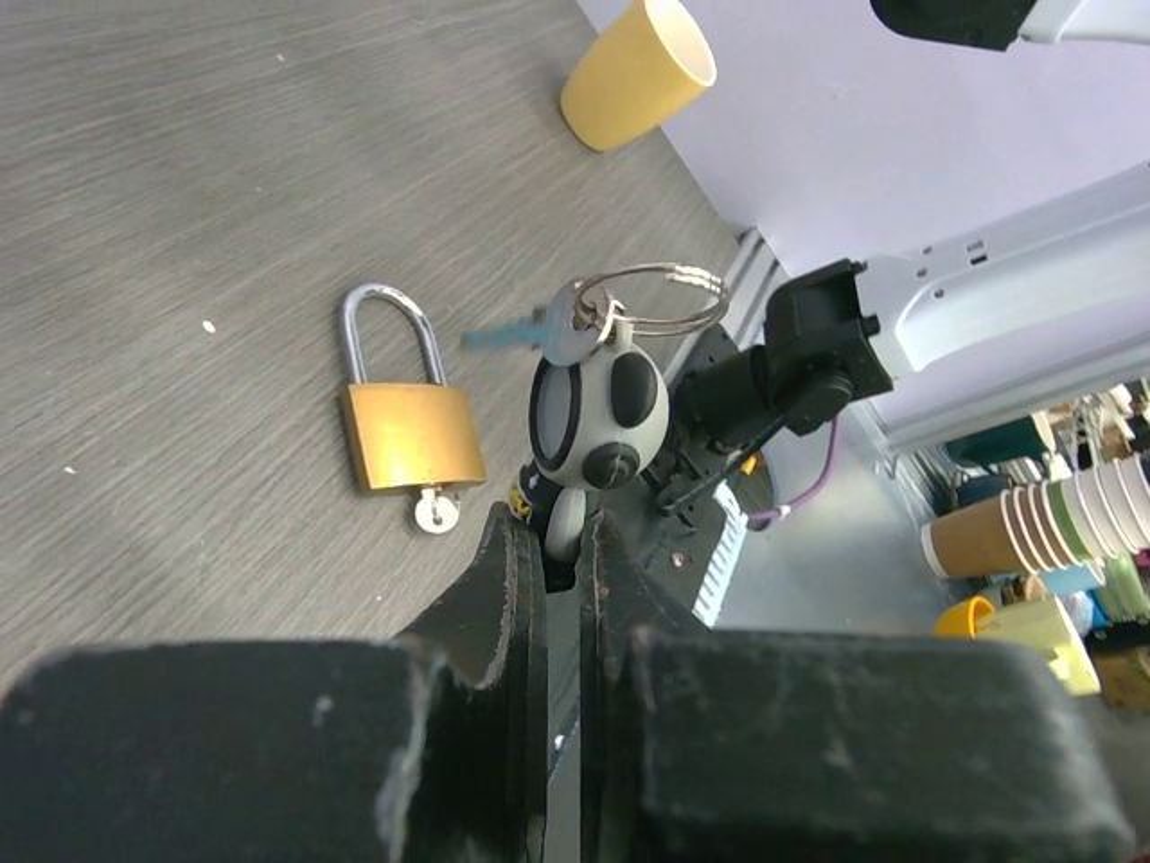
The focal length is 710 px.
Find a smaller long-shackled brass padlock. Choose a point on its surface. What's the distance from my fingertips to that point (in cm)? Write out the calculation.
Where the fingertips would meet: pixel (561, 521), depth ≈ 14.9 cm
Smaller long-shackled brass padlock: pixel (414, 439), depth ≈ 32.6 cm
Ahead = object depth - fingertip depth = 32.6 - 14.9 = 17.7 cm
Right of the fingertips ≈ -7.2 cm
Down from the fingertips ≈ -1.6 cm
Total distance = √(ahead² + right² + down²) = √(17.7² + (-7.2)² + (-1.6)²) = 19.2 cm
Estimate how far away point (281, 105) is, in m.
0.36
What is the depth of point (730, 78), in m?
0.67
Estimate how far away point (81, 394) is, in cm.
25.0
